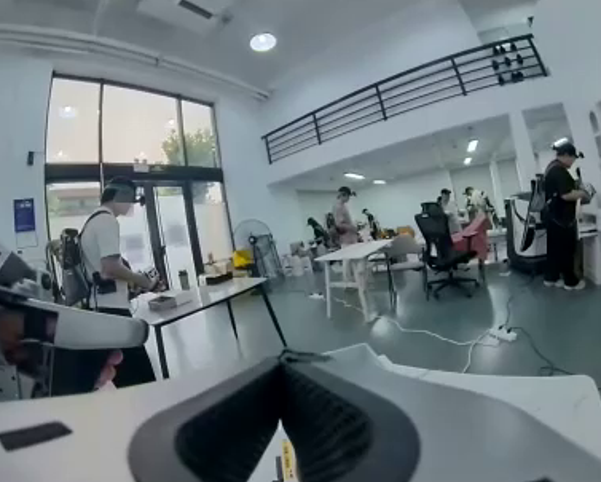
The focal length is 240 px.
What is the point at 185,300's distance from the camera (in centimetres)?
172.0

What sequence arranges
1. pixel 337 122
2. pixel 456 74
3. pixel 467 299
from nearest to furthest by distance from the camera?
1. pixel 467 299
2. pixel 456 74
3. pixel 337 122

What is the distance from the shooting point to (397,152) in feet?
14.463

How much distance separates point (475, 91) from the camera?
3132mm

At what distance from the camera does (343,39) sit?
4.141m

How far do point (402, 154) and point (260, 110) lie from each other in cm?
371.4

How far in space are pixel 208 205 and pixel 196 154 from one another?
1.164m

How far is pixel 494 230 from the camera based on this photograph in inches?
133.77

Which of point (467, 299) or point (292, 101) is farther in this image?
point (292, 101)

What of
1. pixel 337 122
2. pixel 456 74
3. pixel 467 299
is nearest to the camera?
pixel 467 299

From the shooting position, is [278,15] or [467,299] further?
[278,15]

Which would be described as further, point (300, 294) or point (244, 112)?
point (244, 112)

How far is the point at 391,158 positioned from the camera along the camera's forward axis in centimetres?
467.7

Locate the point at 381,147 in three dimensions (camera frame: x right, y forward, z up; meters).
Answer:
(1.547, 4.254, 1.738)

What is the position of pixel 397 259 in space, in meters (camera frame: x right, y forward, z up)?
(1.361, 3.267, -0.260)

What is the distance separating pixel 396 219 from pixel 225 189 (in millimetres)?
3900

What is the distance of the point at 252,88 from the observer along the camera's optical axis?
5.094 m

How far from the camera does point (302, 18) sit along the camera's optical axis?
3.589 m

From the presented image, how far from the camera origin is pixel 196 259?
178.22 inches

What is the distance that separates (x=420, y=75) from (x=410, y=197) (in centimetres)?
253.9

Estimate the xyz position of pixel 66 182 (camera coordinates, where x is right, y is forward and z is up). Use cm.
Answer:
(-386.1, 286.8, 94.2)

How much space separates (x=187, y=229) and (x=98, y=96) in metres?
3.176

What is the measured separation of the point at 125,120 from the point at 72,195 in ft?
5.806
